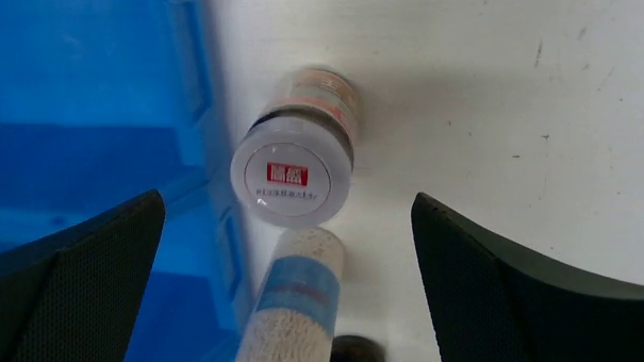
If I'm looking through this camera, how far away is the blue label? Report lengths in mm. Just the number.
=> 287
How far should the hand move laterally to line up with the blue label? Report lengths in mm. Just the number. Positive means right.
=> 5
